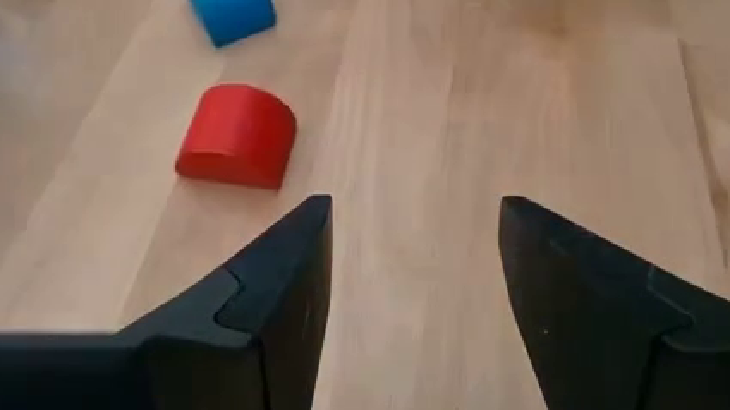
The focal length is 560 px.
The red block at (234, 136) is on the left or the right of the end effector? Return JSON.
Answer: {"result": "left"}
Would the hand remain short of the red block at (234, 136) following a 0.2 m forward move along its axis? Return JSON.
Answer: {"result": false}
